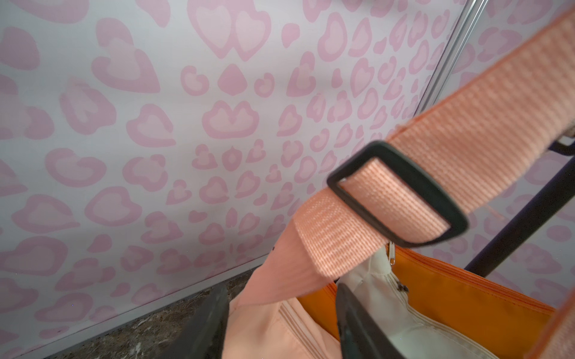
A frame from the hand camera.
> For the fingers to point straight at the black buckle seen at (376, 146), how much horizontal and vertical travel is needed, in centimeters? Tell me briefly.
3.0cm right and 6.8cm up, roughly.
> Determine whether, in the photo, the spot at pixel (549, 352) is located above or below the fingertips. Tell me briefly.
The spot at pixel (549, 352) appears below the fingertips in the photo.
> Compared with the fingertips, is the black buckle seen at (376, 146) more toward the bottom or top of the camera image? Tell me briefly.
The black buckle seen at (376, 146) is nearer the top of the camera image than the fingertips.
